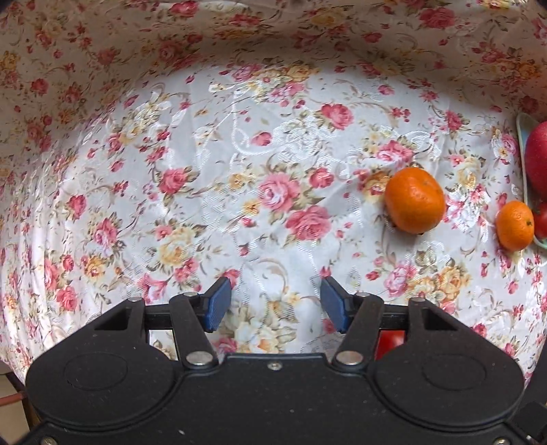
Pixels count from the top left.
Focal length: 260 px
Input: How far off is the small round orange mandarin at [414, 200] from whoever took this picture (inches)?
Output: 5.3 inches
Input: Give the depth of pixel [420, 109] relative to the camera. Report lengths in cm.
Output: 17.7 centimeters
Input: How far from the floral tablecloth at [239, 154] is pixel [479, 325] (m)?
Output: 0.232 meters
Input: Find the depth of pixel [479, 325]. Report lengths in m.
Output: 0.141 meters
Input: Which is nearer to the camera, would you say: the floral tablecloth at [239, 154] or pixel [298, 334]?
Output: Pixel [298, 334]
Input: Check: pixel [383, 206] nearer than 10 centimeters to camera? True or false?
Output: False
